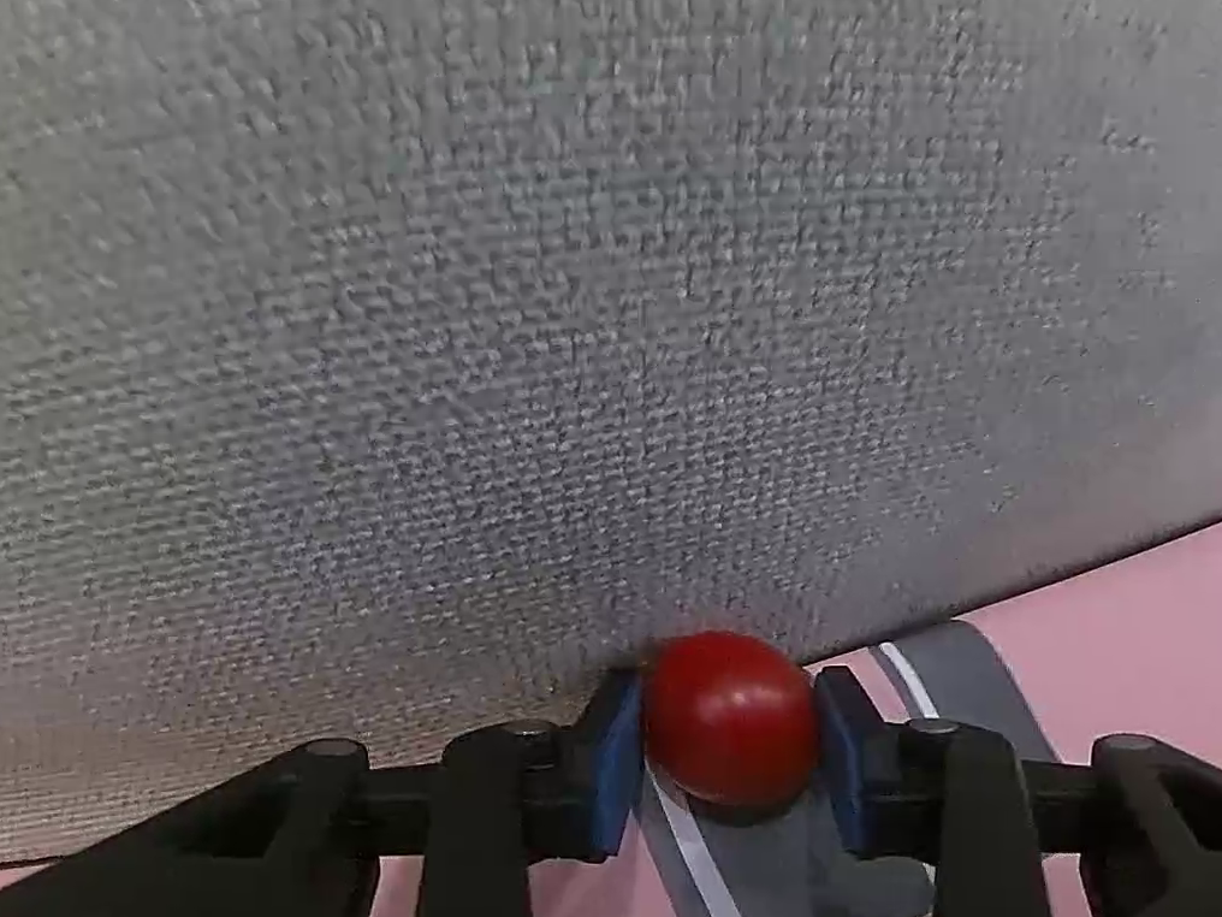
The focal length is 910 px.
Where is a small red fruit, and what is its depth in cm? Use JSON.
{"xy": [731, 717], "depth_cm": 13.9}
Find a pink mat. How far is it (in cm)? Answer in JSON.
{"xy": [1216, 625], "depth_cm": 19.6}
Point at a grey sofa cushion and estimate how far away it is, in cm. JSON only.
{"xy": [615, 155], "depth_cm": 10.0}
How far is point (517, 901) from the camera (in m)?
0.069
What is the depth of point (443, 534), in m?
0.119
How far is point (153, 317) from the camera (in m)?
0.086
